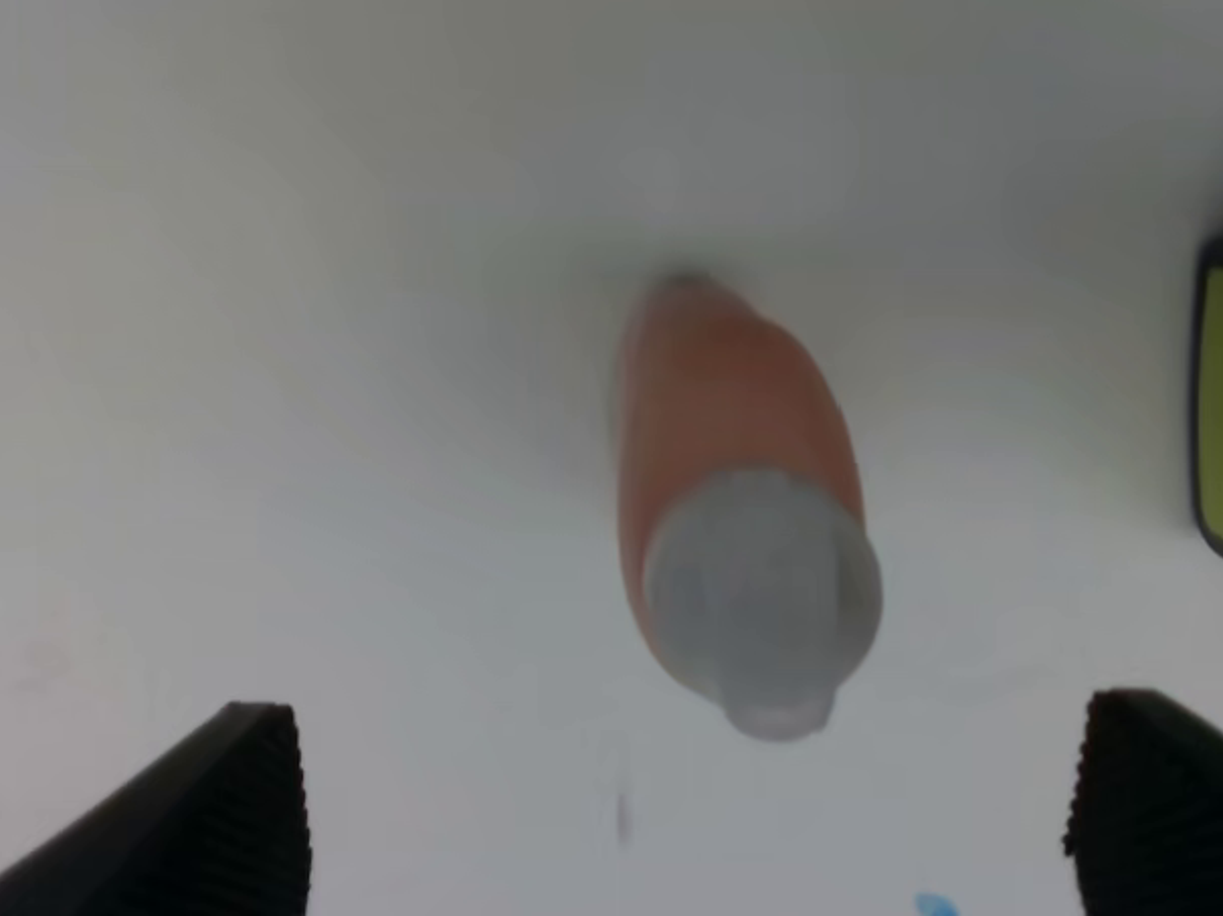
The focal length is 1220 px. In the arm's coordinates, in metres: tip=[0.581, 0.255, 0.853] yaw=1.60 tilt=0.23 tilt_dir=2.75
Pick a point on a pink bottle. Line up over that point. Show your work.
Pink bottle: at (736, 482)
Where the gripper would land: (682, 708)
Offset right in the picture ≈ 0.008 m
Offset up in the picture ≈ 0.022 m
Picture right, in the arm's axes = (cos(yaw), sin(yaw)) = (cos(1.60), sin(1.60)) = (-0.029, 1.000)
Picture up, in the arm's axes = (-sin(yaw), cos(yaw)) = (-1.000, -0.029)
Move = offset right * picture right + offset up * picture up = 0.008 * (-0.029, 1.000) + 0.022 * (-1.000, -0.029) = (-0.022, 0.007) m
New position = tip + move = (0.581, 0.255) + (-0.022, 0.007) = (0.559, 0.262) m
Distance to move = sqrt((-0.022)^2 + 0.007^2) = 0.023 m
Lined up before moving (within 0.02 m)? 0.023 >= 0.02, so no
